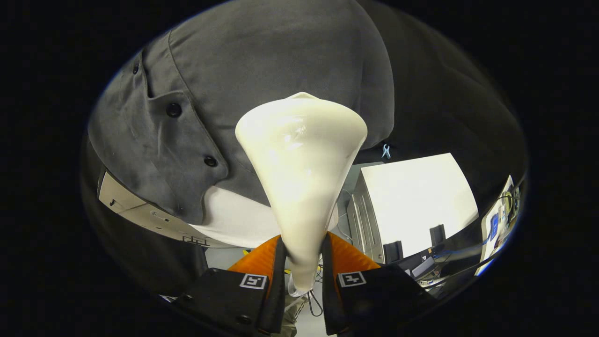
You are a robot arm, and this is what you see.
What's the depth to the point at (206, 193)? (in metres) No need to be exact. Reply in plain English.

The range from the camera to the point at (206, 193) is 0.19 m.

How far off is the small blue clip near (386, 151) from whoever took this picture? (in metres) No need to be exact. Reply in plain English.

The range from the camera to the small blue clip near (386, 151) is 1.06 m.

Of the two, the grey shirt near (281, 61) and the white cabinet near (412, 201), which one is farther back? Reply in plain English.

Comparing the white cabinet near (412, 201) and the grey shirt near (281, 61), the more distant object is the white cabinet.

So how far away from us is the button strip near (187, 135) in this picture? (in metres) No need to be exact. Reply in plain English.

The picture puts the button strip near (187, 135) at a depth of 0.12 m.

Can you measure the grey shirt near (281, 61) to the white cabinet near (412, 201)? (in metres) No need to be exact. Reply in plain English.

Going straight from the grey shirt near (281, 61) to the white cabinet near (412, 201) covers 0.57 m.

Does the point at (219, 261) lie beyond 1 m of the camera?

No.

Estimate the distance that separates the small blue clip near (386, 151) and the button strip near (187, 135). (in metres) No need to be exact. Reply in plain English.

Taking depth into account, the small blue clip near (386, 151) and the button strip near (187, 135) are 1.22 m apart.

So how far away from us is the point at (410, 107) in this picture? (in metres) No need to be exact. Reply in plain English.

From the lens, the point at (410, 107) is about 0.67 m away.

